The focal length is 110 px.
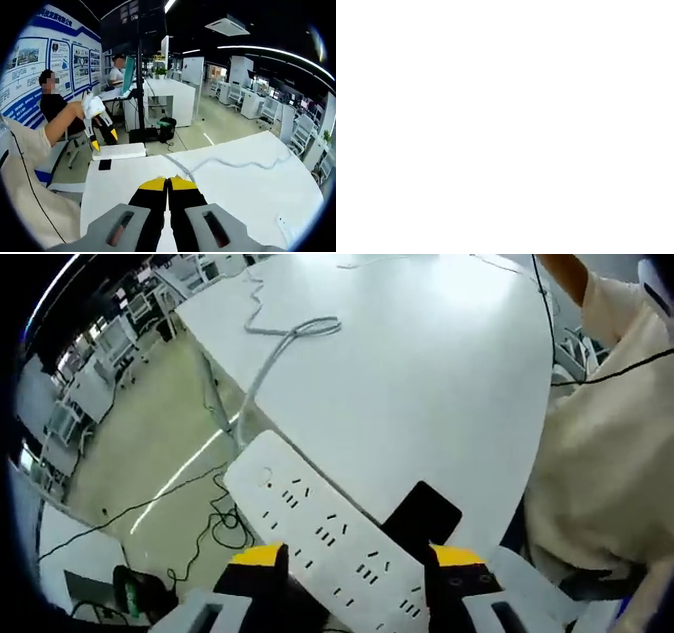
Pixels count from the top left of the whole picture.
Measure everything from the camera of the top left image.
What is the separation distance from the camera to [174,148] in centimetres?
156.5

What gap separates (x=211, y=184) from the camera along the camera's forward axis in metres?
0.301

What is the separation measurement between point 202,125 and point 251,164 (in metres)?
1.890

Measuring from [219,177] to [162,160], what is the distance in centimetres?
21.3

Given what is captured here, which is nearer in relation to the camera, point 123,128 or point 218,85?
point 123,128

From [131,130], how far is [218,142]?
4.891 feet

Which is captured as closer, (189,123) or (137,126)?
(137,126)

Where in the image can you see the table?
[251, 194]

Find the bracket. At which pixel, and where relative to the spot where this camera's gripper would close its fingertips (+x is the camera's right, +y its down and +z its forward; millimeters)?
[105, 164], offset (-239, 80, 214)

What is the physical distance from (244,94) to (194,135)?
2374 millimetres

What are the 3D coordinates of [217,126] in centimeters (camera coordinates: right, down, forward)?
(105.9, -1.6, 216.0)

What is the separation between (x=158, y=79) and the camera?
2.731 m

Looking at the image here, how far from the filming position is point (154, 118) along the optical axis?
7.597ft

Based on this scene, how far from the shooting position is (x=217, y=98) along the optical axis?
4222 mm

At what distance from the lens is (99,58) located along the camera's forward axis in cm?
277.2

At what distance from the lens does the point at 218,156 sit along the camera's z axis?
1.338 ft

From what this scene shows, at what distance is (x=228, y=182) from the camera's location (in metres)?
0.299

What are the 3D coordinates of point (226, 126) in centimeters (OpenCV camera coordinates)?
(130.3, -2.8, 221.1)

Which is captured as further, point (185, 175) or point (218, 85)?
point (218, 85)

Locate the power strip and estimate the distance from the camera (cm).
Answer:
(123, 151), 39.6 cm
